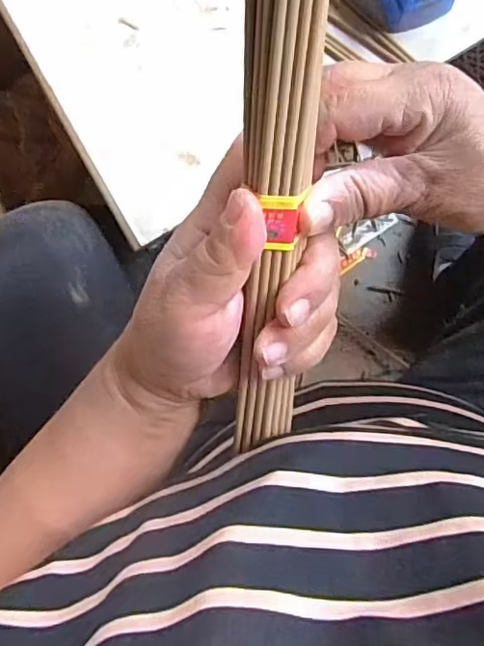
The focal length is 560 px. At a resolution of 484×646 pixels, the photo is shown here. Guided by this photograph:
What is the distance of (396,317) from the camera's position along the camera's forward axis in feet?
2.65

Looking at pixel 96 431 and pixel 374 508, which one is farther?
pixel 96 431

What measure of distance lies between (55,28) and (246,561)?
1.269 ft

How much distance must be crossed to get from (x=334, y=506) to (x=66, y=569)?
0.364 ft

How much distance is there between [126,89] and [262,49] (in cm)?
27.3

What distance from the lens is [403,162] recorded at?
0.20m

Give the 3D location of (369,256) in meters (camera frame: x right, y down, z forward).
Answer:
(0.191, -0.105, 0.807)

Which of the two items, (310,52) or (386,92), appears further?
(386,92)

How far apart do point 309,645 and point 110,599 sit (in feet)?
0.24

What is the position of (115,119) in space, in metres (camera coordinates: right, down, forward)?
(-0.097, -0.159, 0.407)

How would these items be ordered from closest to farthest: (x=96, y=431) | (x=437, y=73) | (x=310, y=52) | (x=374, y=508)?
(x=310, y=52)
(x=437, y=73)
(x=374, y=508)
(x=96, y=431)

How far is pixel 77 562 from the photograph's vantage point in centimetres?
25.0

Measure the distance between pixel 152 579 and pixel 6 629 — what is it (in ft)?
0.19

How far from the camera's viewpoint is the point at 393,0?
13.51 inches

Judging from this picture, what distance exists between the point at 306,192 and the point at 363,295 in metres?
0.63

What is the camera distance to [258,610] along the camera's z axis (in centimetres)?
20.1

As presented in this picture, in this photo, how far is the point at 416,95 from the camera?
188mm

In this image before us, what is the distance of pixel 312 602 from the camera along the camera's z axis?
20.2 cm

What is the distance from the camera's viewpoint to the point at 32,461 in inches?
11.51

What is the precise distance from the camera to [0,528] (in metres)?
0.29

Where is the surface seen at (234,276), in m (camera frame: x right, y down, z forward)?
(-0.002, -0.019, 0.205)

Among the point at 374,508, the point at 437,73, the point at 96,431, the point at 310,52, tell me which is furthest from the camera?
the point at 96,431

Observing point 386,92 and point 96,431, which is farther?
point 96,431
